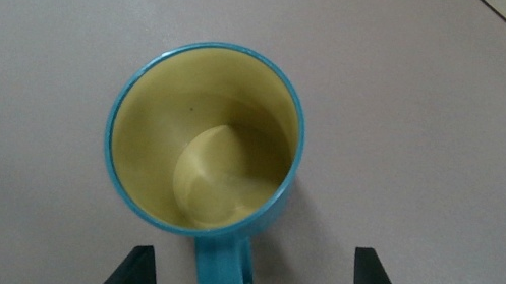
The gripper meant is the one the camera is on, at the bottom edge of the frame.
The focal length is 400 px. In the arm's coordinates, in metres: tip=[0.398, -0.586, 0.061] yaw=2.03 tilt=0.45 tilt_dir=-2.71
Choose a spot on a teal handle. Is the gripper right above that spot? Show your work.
Teal handle: at (225, 268)
Where the gripper would land: (256, 274)
Error right in the image ≈ -0.011 m
Error up in the image ≈ 0.002 m
Image right, in the arm's axes = (cos(yaw), sin(yaw)) = (cos(2.03), sin(2.03)) = (-0.443, 0.896)
Image up, in the arm's axes = (-sin(yaw), cos(yaw)) = (-0.896, -0.443)
Move = error right × image right + error up × image up = -0.011 × (-0.443, 0.896) + 0.002 × (-0.896, -0.443) = (0.003, -0.011) m
Goal = tip + move = (0.398, -0.586) + (0.003, -0.011) = (0.401, -0.597) m
Distance to move = √(0.003² + (-0.011)²) = 0.011 m
Lined up (within 0.02 m)? 0.011 < 0.02, so yes
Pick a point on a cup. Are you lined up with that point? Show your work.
Cup: at (205, 136)
Where the gripper would land: (256, 274)
Error right in the image ≈ -0.036 m
Error up in the image ≈ 0.085 m
Image right, in the arm's axes = (cos(yaw), sin(yaw)) = (cos(2.03), sin(2.03)) = (-0.443, 0.896)
Image up, in the arm's axes = (-sin(yaw), cos(yaw)) = (-0.896, -0.443)
Move = error right × image right + error up × image up = -0.036 × (-0.443, 0.896) + 0.085 × (-0.896, -0.443) = (-0.060, -0.070) m
Goal = tip + move = (0.398, -0.586) + (-0.060, -0.070) = (0.338, -0.656) m
Distance to move = √((-0.060)² + (-0.070)²) = 0.092 m
Lined up (within 0.02 m)? 0.092 ≥ 0.02, so no
